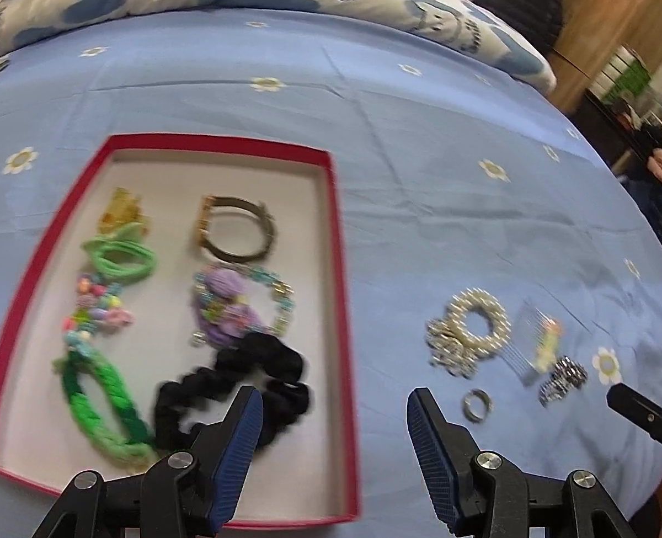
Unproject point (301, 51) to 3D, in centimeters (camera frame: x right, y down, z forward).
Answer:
(-5.1, -38.2, 50.4)

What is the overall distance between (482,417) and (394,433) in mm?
72

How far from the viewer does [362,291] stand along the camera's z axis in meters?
0.246

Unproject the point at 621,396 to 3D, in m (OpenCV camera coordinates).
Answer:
(0.195, 0.078, 0.153)

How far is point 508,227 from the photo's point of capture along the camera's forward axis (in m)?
0.359

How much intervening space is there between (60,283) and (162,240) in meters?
0.085

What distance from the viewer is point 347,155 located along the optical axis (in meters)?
0.346

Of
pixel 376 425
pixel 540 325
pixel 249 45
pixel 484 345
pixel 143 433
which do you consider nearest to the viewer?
pixel 143 433

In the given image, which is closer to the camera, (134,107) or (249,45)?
(134,107)

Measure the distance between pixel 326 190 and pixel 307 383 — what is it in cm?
16.6

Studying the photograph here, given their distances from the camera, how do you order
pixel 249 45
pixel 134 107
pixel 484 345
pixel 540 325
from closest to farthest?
1. pixel 484 345
2. pixel 540 325
3. pixel 134 107
4. pixel 249 45

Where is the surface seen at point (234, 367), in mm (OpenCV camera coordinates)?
(-52, 52, 173)

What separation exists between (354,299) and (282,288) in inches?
2.03

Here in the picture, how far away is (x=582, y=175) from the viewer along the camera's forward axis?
59.6 centimetres

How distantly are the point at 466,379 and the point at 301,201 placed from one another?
0.195m

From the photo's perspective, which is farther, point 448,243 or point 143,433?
point 448,243

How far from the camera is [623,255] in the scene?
1.478 feet

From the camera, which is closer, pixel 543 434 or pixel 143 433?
pixel 143 433

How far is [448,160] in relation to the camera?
40.2 cm

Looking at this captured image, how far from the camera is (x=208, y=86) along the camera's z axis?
369 millimetres

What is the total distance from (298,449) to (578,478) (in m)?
0.144

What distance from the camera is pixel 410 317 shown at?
0.244 metres

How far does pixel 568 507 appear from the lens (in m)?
0.050
